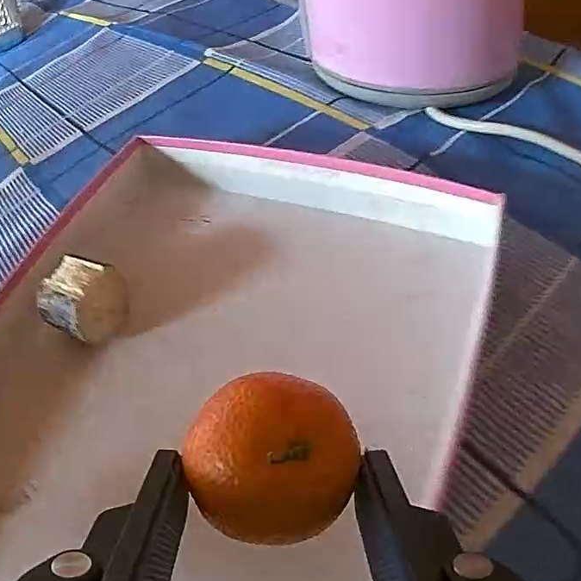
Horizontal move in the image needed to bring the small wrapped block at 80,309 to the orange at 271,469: right.
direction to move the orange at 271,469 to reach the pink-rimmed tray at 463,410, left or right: right
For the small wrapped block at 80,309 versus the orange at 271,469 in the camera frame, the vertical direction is up.
